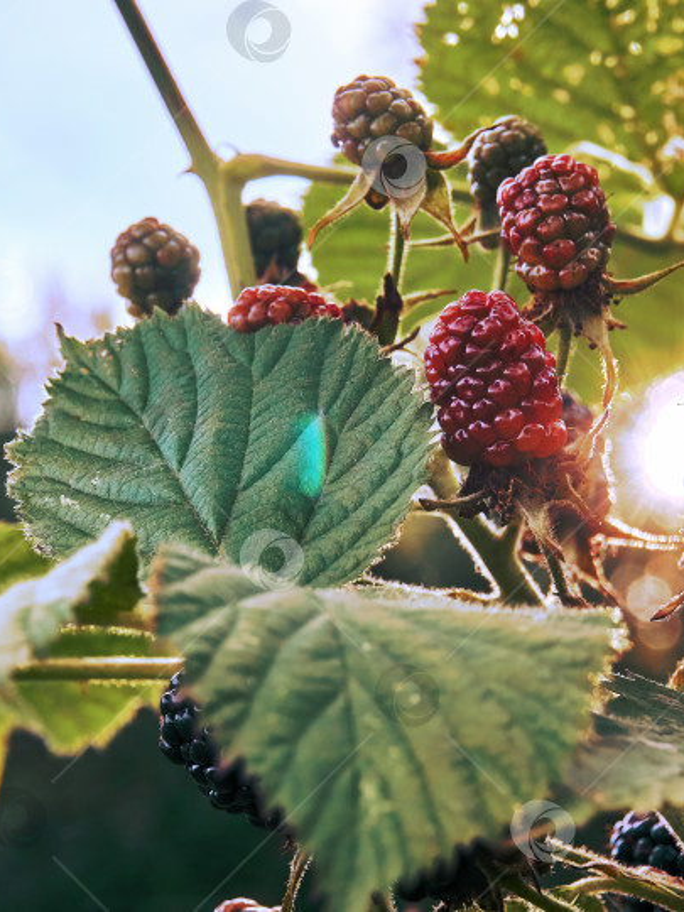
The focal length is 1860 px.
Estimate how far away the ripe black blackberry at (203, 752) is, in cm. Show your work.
Edges: (171, 677), (275, 828)
Actual size ≈ 2.3 cm
Size in pixels = √((275 − 171)² + (828 − 677)²) = 183 px
Depth = focal length × actual size ÷ size in pixels = 1860 × 2.3 ÷ 183 = 23.4 cm
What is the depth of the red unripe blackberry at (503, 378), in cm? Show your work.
Edges: (494, 291), (494, 467)
Actual size ≈ 2.3 cm
Size in pixels = 467 − 291 = 176 px
Depth = focal length × actual size ÷ size in pixels = 1860 × 2.3 ÷ 176 = 24.3 cm
